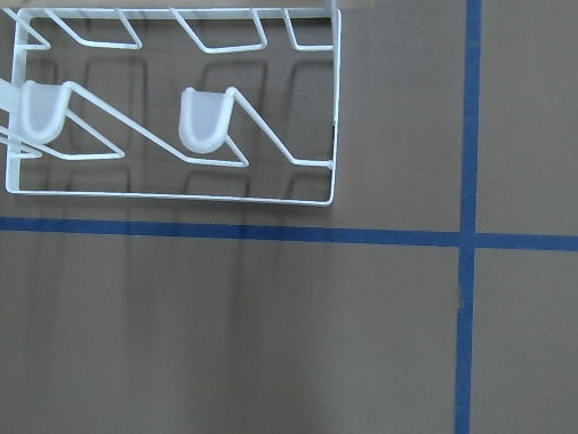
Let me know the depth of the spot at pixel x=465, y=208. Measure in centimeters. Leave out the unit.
34.9

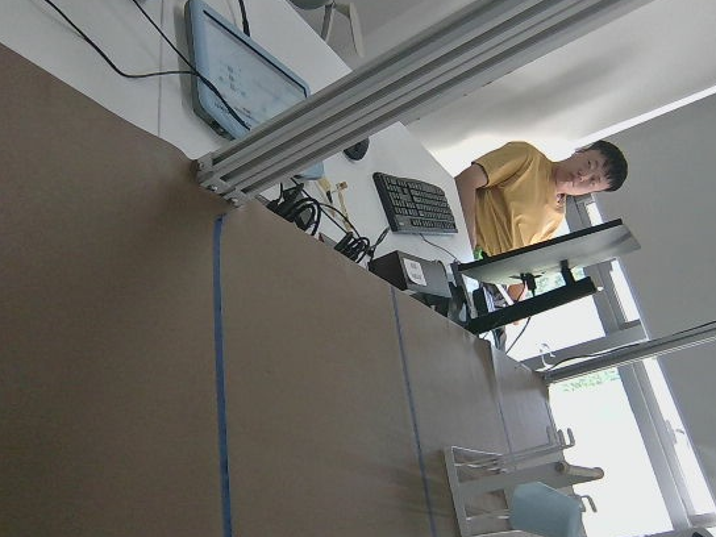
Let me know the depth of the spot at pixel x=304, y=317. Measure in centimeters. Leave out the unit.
74.4

